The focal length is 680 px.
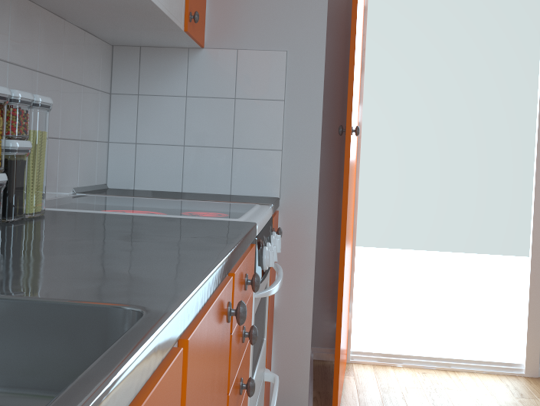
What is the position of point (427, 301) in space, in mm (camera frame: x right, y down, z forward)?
(2394, 1489, 10568)

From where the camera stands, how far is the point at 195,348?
799 mm

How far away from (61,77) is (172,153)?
0.61 metres

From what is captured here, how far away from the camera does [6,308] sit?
2.27 feet

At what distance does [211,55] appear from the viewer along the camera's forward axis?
8.31 feet

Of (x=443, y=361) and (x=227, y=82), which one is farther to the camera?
(x=443, y=361)

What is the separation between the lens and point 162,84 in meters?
2.55

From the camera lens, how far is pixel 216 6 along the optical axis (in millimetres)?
2526

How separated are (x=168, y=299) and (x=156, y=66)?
1.96 metres

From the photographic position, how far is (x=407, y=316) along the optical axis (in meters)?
9.46

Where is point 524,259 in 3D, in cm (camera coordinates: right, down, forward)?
(586, 128, 1599)

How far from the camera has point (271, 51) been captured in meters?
2.52

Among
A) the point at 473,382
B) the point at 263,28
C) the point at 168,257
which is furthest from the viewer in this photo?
the point at 473,382

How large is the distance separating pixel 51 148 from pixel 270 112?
85cm

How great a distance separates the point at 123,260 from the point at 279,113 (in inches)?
65.2

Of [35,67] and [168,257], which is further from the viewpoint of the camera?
[35,67]

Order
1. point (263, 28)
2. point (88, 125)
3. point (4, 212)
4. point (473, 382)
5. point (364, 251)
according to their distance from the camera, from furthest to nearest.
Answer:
1. point (364, 251)
2. point (473, 382)
3. point (263, 28)
4. point (88, 125)
5. point (4, 212)

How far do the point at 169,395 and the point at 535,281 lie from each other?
3.07 m

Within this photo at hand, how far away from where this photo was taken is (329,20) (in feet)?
11.2

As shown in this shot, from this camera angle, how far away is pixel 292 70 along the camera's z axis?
2.52 meters

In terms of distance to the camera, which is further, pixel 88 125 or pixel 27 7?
pixel 88 125

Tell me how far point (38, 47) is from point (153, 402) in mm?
1540

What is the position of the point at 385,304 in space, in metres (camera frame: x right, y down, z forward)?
(1.70, 1.48, 10.18)
